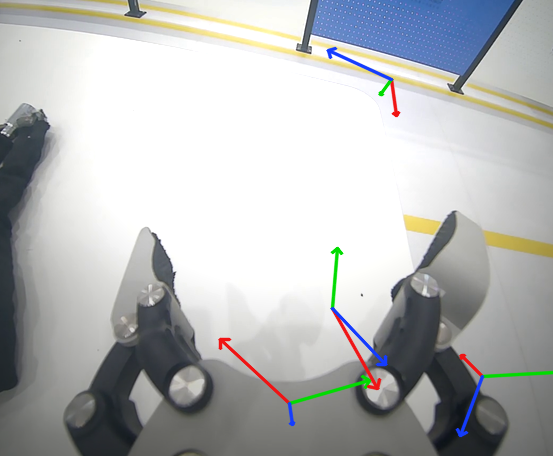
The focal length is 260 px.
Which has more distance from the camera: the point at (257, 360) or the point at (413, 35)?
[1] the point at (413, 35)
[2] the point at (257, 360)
[1]

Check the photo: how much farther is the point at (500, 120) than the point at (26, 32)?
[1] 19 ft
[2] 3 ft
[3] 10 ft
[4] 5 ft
[4]

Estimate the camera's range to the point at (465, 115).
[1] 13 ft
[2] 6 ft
[2]

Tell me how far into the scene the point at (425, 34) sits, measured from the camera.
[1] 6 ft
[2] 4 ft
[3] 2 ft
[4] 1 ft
[1]

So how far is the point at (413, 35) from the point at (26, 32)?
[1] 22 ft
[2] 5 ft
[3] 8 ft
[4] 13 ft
[3]

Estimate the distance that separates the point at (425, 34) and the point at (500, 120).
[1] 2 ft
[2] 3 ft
[2]

